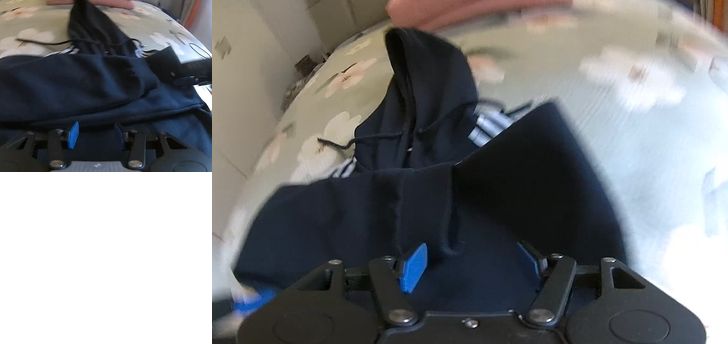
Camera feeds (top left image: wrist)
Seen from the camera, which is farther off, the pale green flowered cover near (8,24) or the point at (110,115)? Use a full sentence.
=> Of the pair the pale green flowered cover near (8,24) and the point at (110,115), the one farther out is the pale green flowered cover near (8,24).
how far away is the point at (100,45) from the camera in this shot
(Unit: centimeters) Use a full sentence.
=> The point at (100,45) appears at a camera distance of 38.8 cm.
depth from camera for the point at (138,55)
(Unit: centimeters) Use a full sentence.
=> From where the picture was taken, the point at (138,55) is about 40.1 cm away.
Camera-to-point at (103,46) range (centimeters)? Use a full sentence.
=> In camera coordinates, the point at (103,46) has a depth of 38.8 cm.
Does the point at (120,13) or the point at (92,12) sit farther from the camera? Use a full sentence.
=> Between the point at (92,12) and the point at (120,13), the one that lies farther from the camera is the point at (120,13).
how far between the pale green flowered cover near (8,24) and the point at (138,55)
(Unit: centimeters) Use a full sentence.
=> The segment joining the pale green flowered cover near (8,24) and the point at (138,55) has a length of 55.2 cm.
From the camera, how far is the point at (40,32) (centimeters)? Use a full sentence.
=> From the viewpoint of this photo, the point at (40,32) is 41.0 cm away.
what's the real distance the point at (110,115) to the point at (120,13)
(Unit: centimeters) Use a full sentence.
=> Measured in 3D, the distance from the point at (110,115) to the point at (120,13) is 70.9 cm.
